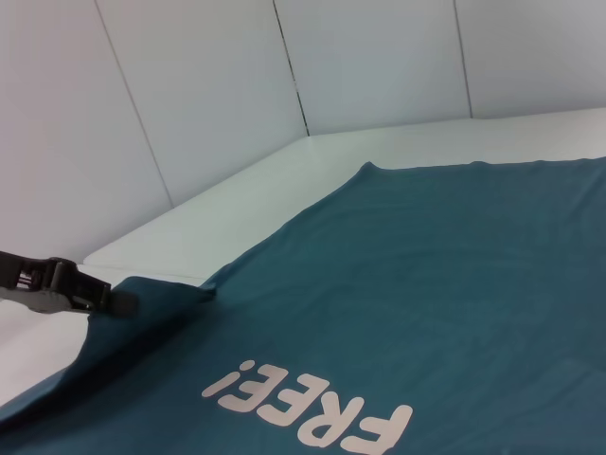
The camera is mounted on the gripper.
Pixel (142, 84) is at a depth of 998 millimeters.
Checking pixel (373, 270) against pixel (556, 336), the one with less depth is pixel (556, 336).
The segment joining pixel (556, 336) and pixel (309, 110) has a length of 926 millimeters.
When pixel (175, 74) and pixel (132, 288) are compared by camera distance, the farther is pixel (175, 74).
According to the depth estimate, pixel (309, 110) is 1255 millimeters from the camera.
